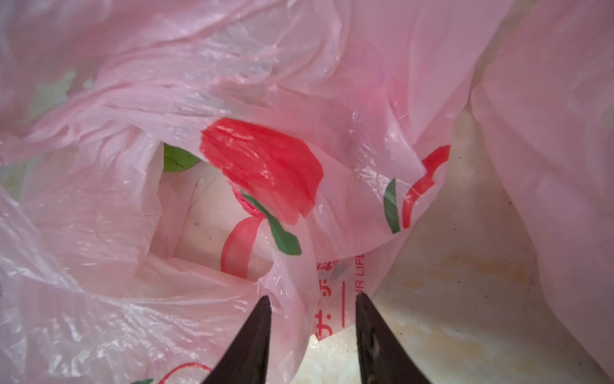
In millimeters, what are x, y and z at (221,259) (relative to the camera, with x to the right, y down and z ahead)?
(-69, 52, 176)

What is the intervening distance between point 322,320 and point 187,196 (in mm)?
147

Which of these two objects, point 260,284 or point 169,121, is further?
point 260,284

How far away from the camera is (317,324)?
0.507 feet

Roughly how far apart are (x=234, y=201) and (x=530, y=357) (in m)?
0.224

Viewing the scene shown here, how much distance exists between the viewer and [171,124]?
2.79 inches

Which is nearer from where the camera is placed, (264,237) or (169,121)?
(169,121)

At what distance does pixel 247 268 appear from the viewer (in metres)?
0.171

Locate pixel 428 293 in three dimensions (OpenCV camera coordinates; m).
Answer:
(0.084, 0.066, 0.148)

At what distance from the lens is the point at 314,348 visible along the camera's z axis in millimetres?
155

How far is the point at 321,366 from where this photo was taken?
5.99 inches

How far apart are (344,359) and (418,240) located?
0.094m

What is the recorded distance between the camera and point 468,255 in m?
0.146

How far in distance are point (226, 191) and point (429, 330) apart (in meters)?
0.180

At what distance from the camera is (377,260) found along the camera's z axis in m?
0.155

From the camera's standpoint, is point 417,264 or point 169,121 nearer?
point 169,121

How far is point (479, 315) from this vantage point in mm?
140

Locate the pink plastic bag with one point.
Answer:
[100, 216]
